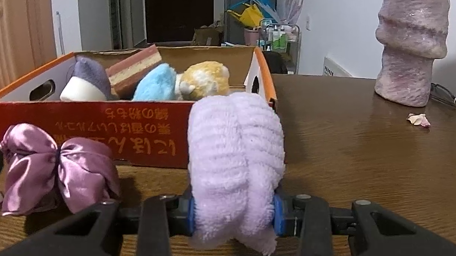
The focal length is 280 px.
Of the two, the vase @ (412, 37) and the bench @ (364, 148), the one nearest the camera is the bench.
The true width of the lilac fleece roll @ (236, 156) is 4.4 cm.
In the real scene, the bench @ (364, 148) and the vase @ (412, 37) are separated by 21.5 cm, point to point.
